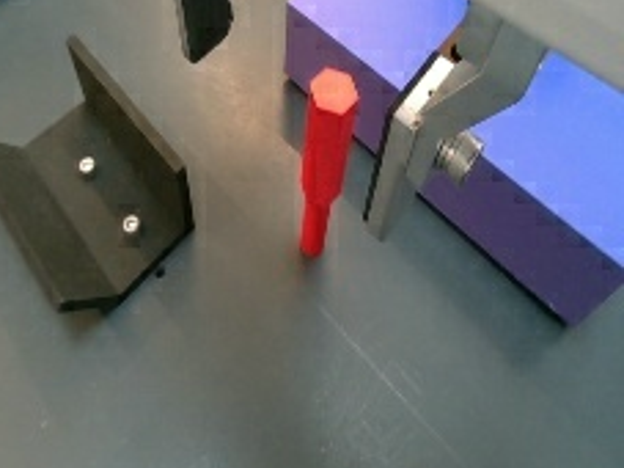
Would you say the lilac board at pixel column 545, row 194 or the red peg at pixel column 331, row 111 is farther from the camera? the lilac board
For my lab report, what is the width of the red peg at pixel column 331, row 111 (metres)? 0.020 m
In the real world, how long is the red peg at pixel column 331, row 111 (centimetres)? 9.7 cm
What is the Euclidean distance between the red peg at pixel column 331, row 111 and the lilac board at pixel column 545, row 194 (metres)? 0.128 m
